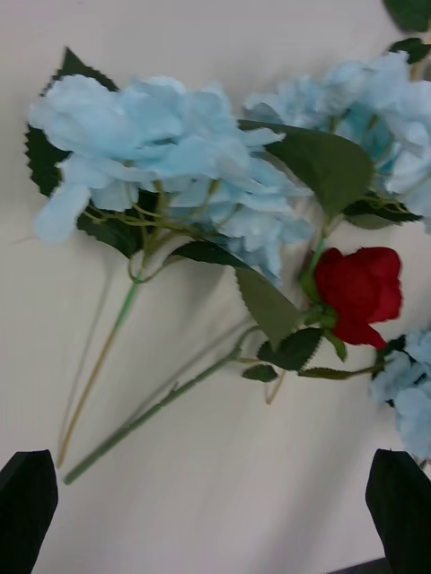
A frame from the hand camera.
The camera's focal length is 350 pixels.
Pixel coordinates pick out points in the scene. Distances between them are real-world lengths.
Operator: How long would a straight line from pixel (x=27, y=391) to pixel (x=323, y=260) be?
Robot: ~243 mm
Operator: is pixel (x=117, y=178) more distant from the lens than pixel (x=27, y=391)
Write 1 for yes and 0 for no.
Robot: 0
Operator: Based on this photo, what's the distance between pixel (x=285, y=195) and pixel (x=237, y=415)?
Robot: ~223 mm
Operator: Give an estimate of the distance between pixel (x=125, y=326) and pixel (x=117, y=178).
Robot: ~126 mm
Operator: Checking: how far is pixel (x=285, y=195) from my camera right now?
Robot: ~189 mm
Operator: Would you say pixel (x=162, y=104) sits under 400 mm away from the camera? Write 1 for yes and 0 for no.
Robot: 1
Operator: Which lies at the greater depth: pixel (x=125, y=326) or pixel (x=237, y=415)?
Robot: pixel (x=237, y=415)
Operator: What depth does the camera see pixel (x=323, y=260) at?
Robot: ~288 mm
